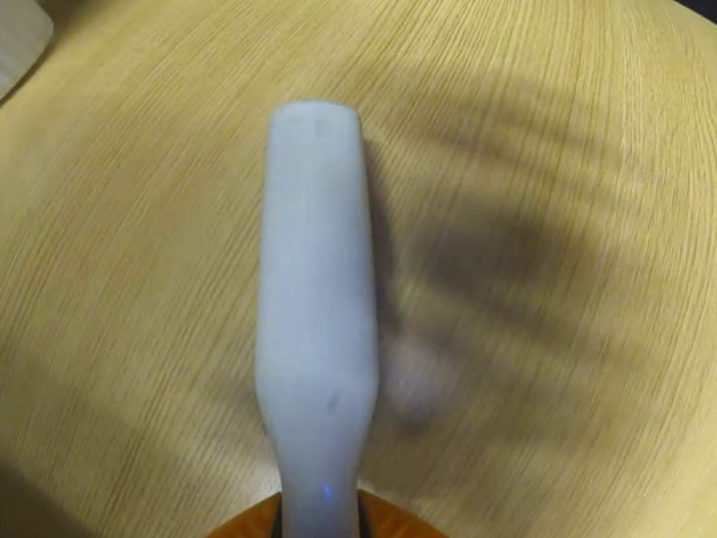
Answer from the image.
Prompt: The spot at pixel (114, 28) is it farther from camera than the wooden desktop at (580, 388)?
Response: Yes.

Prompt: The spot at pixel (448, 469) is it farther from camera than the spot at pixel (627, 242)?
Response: No.

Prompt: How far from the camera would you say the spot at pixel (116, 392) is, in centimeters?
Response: 14.4

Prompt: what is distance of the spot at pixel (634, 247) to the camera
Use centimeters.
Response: 15.4

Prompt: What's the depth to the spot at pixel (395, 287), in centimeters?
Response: 15.3

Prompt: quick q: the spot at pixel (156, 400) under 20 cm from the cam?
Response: Yes.

